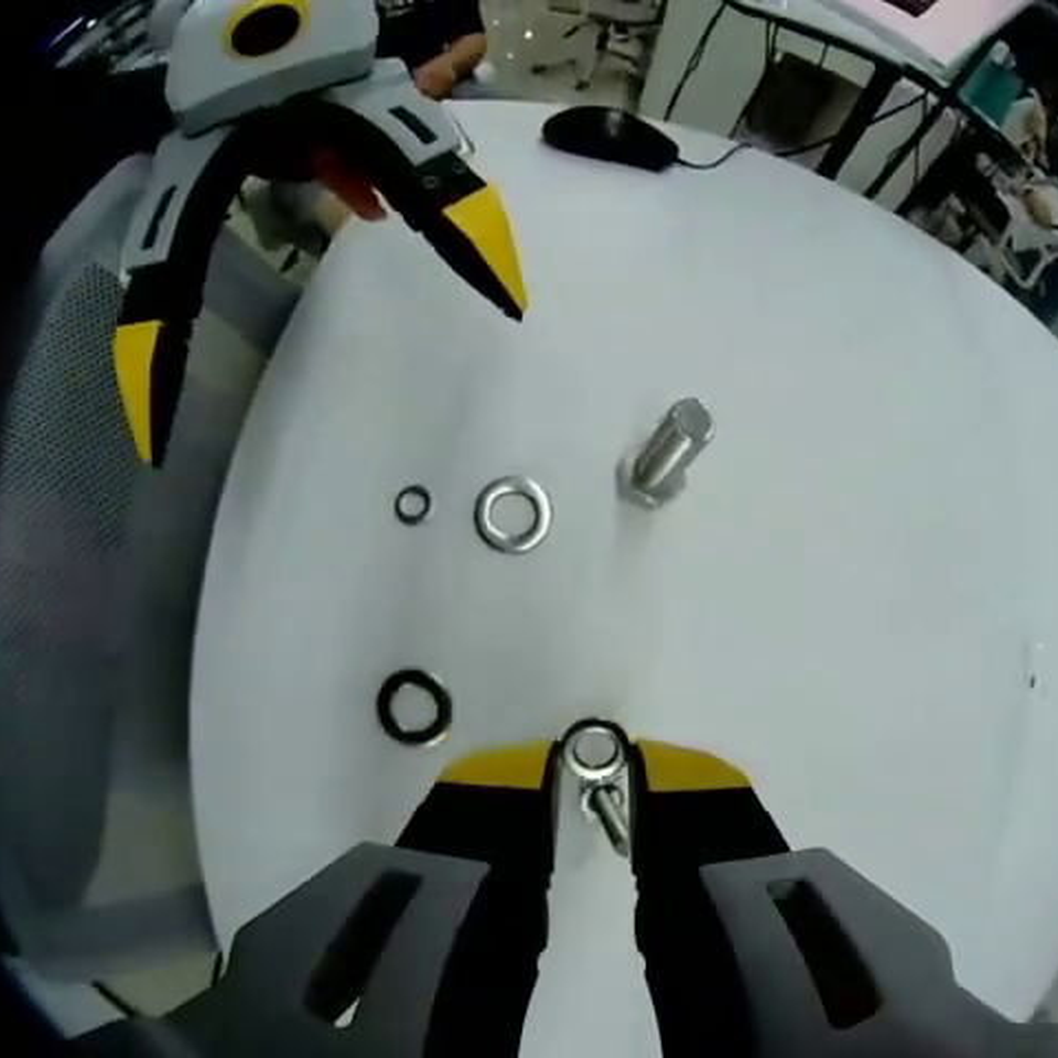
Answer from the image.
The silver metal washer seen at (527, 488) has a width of 0.04 meters.
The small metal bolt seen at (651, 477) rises 0.07 meters from the work surface.
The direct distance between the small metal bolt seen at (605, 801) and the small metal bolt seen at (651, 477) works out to 0.14 meters.
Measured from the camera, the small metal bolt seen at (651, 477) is 0.20 meters away.
